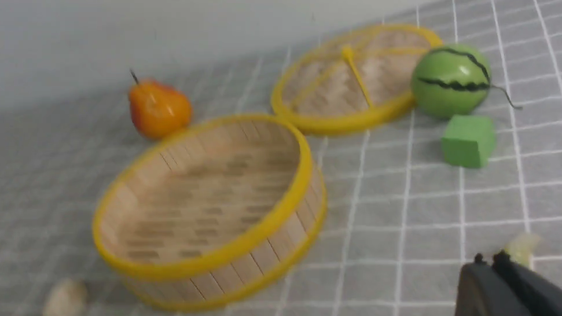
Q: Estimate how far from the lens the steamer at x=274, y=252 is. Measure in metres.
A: Around 0.448 m.
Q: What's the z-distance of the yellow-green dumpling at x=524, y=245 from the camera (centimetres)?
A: The depth is 40.3 cm.
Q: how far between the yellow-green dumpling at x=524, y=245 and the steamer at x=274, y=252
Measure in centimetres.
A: About 19.7 cm apart.
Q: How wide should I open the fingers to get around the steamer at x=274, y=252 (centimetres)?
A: Around 20.0 cm, I'd say.
